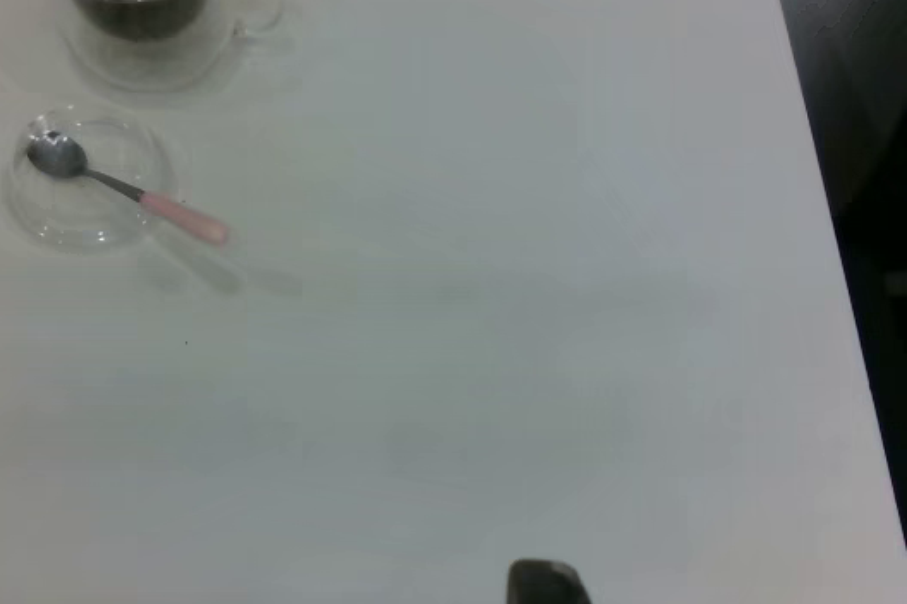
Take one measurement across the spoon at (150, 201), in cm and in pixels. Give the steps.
True size ~ 11.8 cm
Opposite edges: (32, 142), (227, 240)
Size in the image = sqrt((227 - 32)**2 + (240 - 142)**2) = 218 px
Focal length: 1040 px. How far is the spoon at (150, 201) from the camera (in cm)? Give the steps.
Distance from the camera = focal length * true size / size in the image = 1040 * 11.8 / 218 = 56.3 cm
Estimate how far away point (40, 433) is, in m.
0.48
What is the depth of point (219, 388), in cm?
49.6
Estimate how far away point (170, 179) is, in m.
0.55
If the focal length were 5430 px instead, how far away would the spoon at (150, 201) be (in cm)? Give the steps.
Distance from the camera = focal length * true size / size in the image = 5430 * 11.8 / 218 = 293.9 cm
